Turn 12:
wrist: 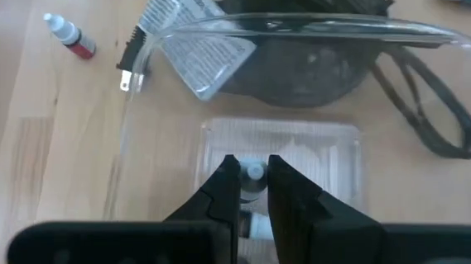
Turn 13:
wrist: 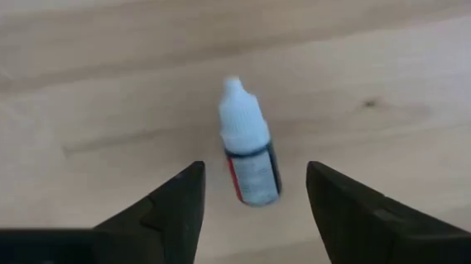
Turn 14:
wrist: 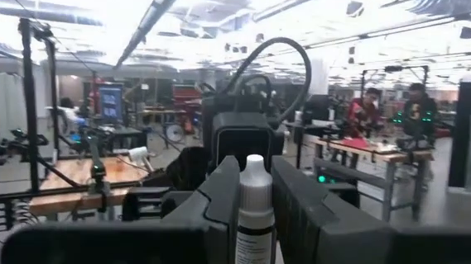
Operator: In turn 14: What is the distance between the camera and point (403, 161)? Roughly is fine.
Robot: around 3066 millimeters
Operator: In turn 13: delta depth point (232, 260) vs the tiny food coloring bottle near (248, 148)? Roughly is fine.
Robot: around 38 millimeters
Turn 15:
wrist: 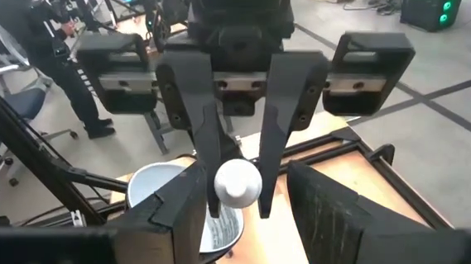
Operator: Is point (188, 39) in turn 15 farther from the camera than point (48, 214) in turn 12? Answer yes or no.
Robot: no
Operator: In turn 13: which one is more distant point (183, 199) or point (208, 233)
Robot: point (208, 233)
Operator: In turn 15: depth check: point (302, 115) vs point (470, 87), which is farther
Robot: point (470, 87)
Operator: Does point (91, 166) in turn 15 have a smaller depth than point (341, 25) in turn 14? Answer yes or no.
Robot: yes
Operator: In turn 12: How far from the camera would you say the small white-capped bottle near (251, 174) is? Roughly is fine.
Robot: around 102 millimeters
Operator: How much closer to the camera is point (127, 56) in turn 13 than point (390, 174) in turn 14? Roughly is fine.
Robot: 2997 millimeters
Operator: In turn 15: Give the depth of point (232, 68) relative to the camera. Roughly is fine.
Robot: around 166 millimeters
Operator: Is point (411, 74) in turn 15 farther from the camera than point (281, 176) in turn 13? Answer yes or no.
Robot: yes
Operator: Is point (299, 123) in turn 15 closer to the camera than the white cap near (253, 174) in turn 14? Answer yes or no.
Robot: no
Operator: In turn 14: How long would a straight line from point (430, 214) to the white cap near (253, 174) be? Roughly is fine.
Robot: around 4182 millimeters
